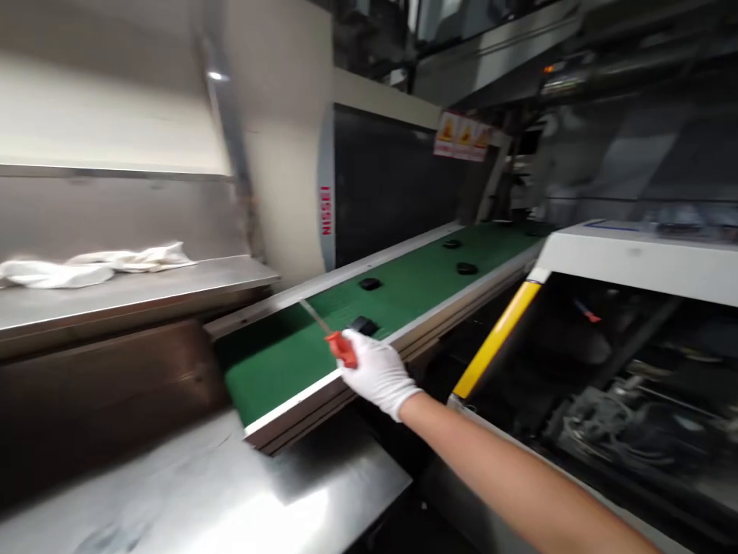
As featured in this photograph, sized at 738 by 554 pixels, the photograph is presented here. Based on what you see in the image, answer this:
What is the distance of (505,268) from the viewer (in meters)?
0.651

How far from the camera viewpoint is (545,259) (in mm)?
538

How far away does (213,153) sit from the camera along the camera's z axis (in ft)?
1.599

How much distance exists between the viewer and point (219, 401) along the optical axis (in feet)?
2.034

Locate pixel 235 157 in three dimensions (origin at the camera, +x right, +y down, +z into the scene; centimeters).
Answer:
(-31.4, -37.2, 57.0)

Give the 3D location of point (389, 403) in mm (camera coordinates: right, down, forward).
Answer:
(25, 216, 312)

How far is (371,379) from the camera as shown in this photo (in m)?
0.327

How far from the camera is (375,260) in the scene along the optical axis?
2.809 feet

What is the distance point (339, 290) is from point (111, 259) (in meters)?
0.481

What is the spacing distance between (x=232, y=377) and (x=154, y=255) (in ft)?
1.193

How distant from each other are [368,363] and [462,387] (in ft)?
1.169

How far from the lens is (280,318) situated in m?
0.705

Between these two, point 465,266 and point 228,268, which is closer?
point 228,268

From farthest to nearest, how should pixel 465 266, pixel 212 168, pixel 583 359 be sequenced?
pixel 583 359, pixel 465 266, pixel 212 168

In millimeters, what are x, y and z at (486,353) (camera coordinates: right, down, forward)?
(264, 230, 557)

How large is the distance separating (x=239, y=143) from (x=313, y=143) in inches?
7.09

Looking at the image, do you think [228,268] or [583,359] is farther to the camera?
[583,359]

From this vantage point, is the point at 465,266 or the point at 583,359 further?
the point at 583,359

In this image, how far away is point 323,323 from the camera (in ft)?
1.158

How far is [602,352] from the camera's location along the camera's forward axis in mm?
824

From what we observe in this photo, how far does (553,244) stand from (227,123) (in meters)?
0.794

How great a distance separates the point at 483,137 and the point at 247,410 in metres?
1.545

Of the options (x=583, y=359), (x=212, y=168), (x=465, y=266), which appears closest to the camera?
(x=212, y=168)
